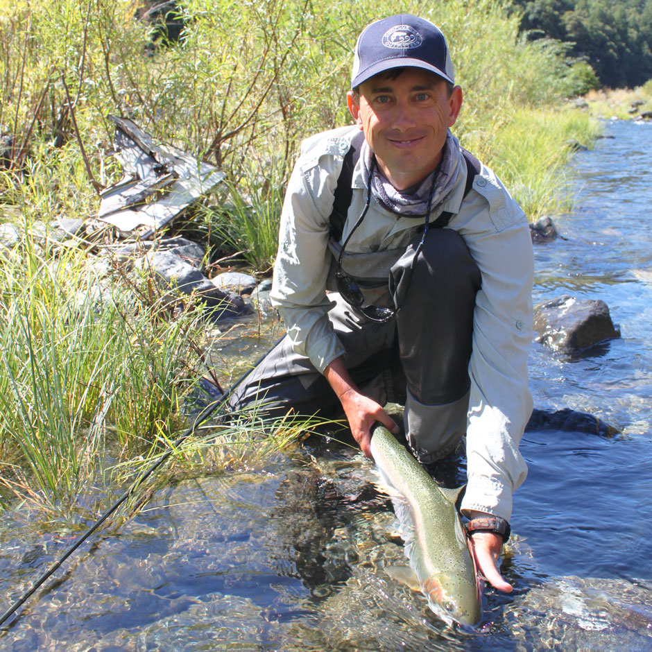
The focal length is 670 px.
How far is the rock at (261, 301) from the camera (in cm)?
546.9
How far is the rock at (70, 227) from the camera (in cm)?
544.1
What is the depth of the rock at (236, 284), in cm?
561.7
